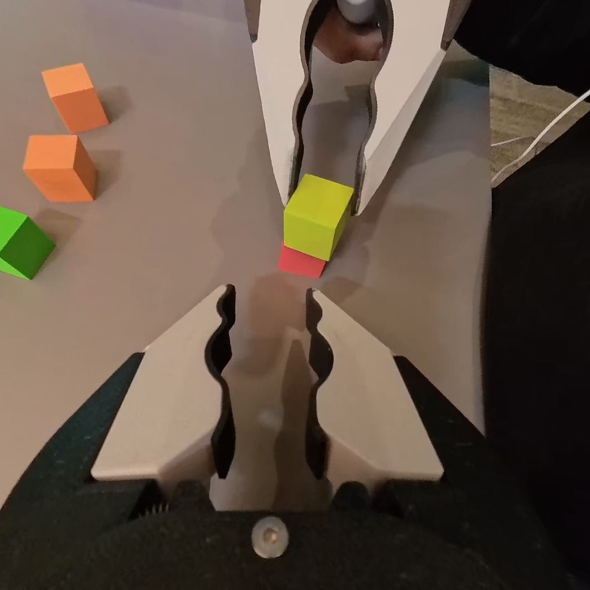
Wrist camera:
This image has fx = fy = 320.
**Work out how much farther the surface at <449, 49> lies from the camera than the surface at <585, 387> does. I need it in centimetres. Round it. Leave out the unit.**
19

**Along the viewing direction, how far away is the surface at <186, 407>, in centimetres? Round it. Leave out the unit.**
7

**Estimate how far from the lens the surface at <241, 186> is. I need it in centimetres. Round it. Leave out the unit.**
22

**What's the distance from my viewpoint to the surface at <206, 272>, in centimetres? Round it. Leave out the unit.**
18

